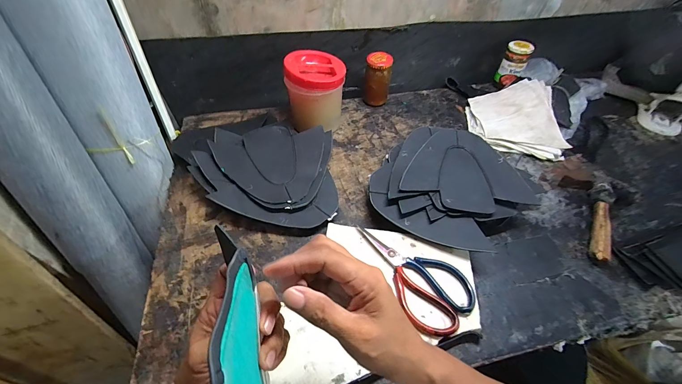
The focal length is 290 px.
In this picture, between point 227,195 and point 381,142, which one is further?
point 381,142

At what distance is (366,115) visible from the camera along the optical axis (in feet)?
2.327

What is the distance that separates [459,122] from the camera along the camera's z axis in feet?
2.267

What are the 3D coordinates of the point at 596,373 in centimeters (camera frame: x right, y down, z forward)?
(70.7, 50.1, 80.1)

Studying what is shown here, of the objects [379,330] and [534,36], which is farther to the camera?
[534,36]

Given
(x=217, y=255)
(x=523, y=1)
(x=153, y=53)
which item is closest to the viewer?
(x=217, y=255)

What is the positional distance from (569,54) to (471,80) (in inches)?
10.04

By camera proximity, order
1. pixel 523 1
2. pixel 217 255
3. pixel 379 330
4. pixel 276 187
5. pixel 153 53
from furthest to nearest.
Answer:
pixel 523 1
pixel 153 53
pixel 276 187
pixel 217 255
pixel 379 330

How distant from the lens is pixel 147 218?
563 millimetres

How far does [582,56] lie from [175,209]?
1029 millimetres

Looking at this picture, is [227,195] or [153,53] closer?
[227,195]

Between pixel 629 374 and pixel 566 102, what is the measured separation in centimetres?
77.7

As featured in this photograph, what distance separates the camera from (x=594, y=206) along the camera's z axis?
529mm

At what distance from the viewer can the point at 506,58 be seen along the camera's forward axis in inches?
29.55

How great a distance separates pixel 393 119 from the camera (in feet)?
2.298

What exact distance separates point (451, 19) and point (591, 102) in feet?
1.350

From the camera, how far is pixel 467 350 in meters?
0.377

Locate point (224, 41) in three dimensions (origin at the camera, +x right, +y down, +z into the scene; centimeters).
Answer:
(-26.1, -33.7, 64.8)

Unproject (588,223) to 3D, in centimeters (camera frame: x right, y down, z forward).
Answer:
(43.2, 5.5, 50.5)

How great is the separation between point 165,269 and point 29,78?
1.016 feet

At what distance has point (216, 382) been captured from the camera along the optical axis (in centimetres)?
11.5

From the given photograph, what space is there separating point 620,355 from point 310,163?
107.4 centimetres

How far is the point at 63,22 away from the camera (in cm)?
37.9
